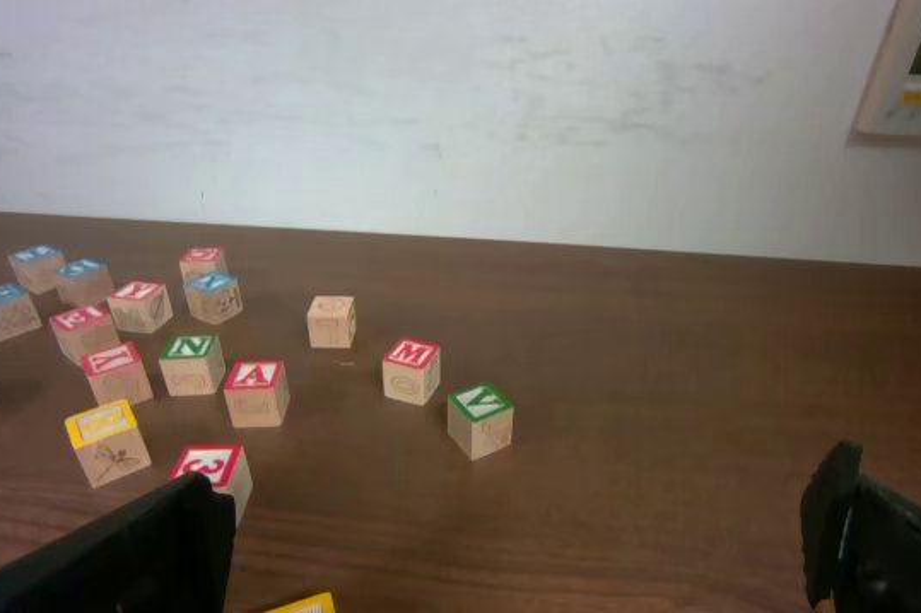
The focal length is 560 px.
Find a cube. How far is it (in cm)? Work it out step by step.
Position in the image: (105, 434)
Endpoints: (94, 409), (121, 477)
Size in the image = sqrt((121 - 94)**2 + (477 - 409)**2) = 73 px
Physical size ~ 4.2 cm
Depth = focal length * physical size / size in the image = 560 * 4.2 / 73 = 32.2 cm
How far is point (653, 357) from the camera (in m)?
0.44
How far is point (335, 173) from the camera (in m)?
0.61
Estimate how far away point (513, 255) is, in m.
0.60
